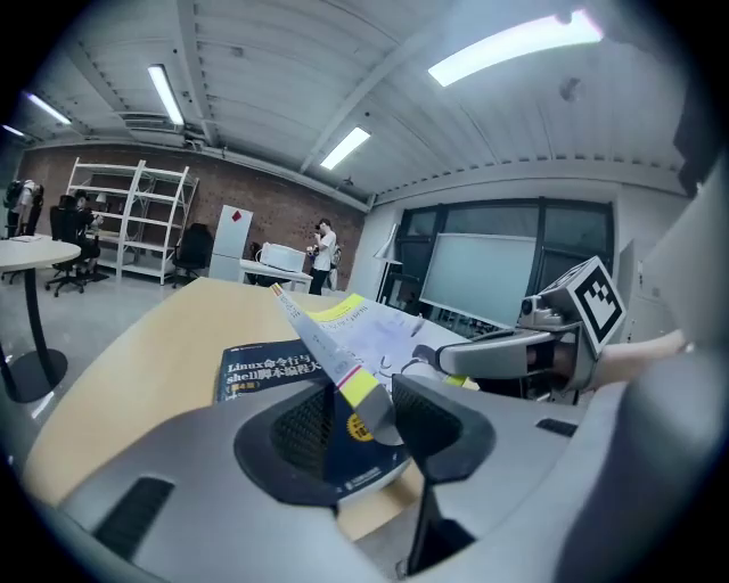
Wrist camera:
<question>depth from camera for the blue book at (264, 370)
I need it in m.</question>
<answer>Around 0.205 m.</answer>
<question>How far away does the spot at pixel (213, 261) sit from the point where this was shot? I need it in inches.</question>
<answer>Around 91.9 in.</answer>
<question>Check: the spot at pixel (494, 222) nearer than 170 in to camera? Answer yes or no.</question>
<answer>Yes.</answer>
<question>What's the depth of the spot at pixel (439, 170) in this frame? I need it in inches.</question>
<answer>Around 89.4 in.</answer>
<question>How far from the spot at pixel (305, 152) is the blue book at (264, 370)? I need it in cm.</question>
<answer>Around 364.0 cm.</answer>
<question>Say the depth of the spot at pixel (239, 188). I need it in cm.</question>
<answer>Around 269.5 cm.</answer>
